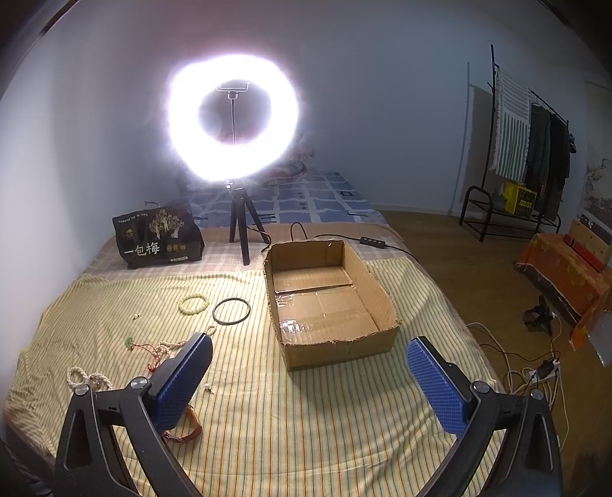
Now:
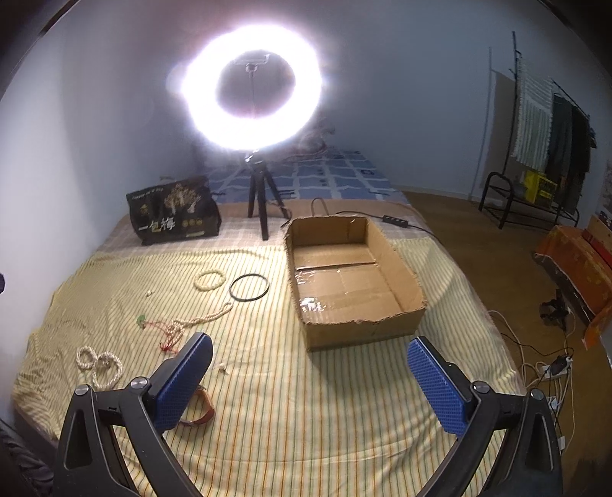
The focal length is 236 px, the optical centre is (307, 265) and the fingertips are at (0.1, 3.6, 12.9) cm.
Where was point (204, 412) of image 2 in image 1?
[192, 428]
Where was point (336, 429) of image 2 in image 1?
[318, 443]
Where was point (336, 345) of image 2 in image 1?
[314, 365]
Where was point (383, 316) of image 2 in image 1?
[358, 336]
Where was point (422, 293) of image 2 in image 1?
[396, 311]
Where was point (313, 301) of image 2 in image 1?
[292, 324]
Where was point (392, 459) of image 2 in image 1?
[374, 469]
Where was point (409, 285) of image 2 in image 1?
[384, 305]
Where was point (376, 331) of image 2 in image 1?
[352, 350]
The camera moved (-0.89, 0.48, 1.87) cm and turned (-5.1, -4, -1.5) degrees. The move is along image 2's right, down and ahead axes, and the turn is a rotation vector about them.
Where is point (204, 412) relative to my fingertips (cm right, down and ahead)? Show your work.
Match in image 1: (192, 428)
Lens distortion: too large to triangulate
Estimated depth ≈ 22.1 cm
Right of the camera ≈ -12.3 cm
Down from the camera ≈ 17.4 cm
From the fingertips = (right, down, depth) − fingertips = (-12.3, 17.4, 22.1) − (0.1, 3.6, 12.9) = (-12.4, 13.8, 9.2) cm
Between the fingers? no
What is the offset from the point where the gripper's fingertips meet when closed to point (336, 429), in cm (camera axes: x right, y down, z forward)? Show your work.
Match in image 1: (318, 443)
Lens distortion: too large to triangulate
Estimated depth ≈ 21.2 cm
Right of the camera ≈ 3.1 cm
Down from the camera ≈ 17.9 cm
From the fingertips = (right, down, depth) − fingertips = (3.1, 17.9, 21.2) − (0.1, 3.6, 12.9) = (3.0, 14.3, 8.3) cm
Between the fingers? no
